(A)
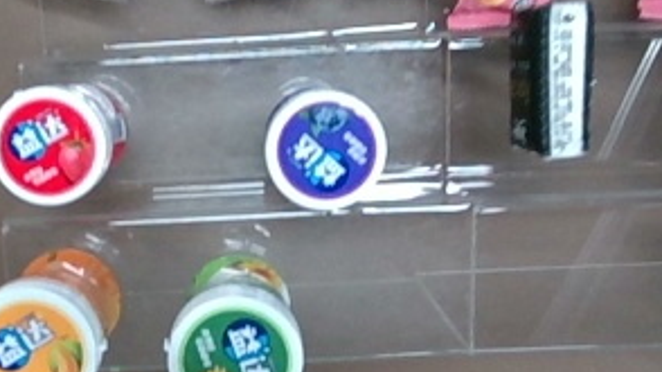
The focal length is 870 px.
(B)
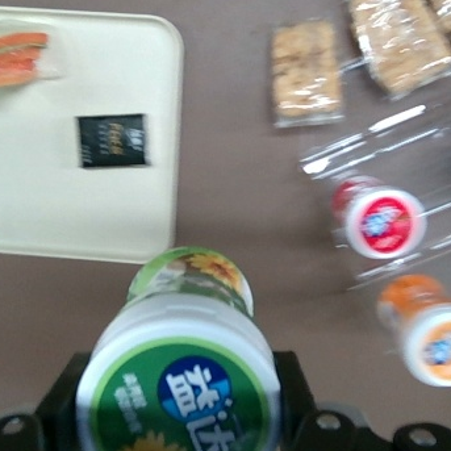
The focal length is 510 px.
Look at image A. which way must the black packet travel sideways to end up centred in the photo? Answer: left
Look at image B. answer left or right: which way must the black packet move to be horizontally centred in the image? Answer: right
